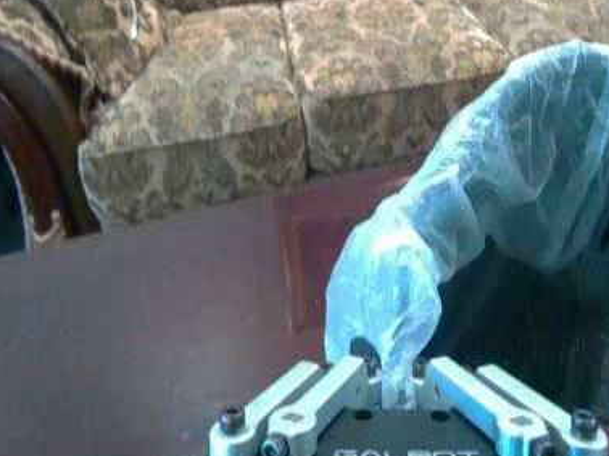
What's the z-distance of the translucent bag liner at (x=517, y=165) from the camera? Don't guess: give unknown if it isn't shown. roughly 23cm
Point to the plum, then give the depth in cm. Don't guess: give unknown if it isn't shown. unknown
